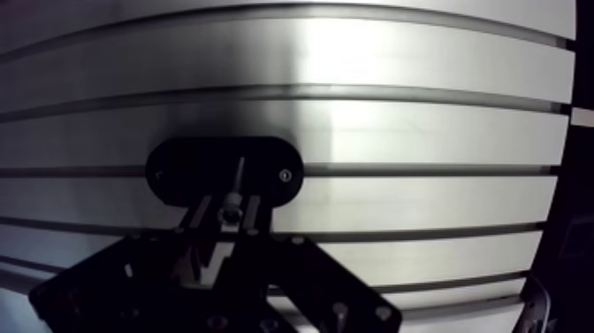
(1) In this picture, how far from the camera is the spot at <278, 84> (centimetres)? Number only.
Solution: 19.8
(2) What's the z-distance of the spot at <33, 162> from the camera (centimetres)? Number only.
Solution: 22.0
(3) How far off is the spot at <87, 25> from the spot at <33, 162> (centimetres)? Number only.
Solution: 12.5
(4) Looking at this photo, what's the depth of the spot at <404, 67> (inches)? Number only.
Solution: 7.5
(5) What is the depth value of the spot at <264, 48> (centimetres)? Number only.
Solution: 19.0
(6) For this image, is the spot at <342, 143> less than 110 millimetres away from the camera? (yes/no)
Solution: no
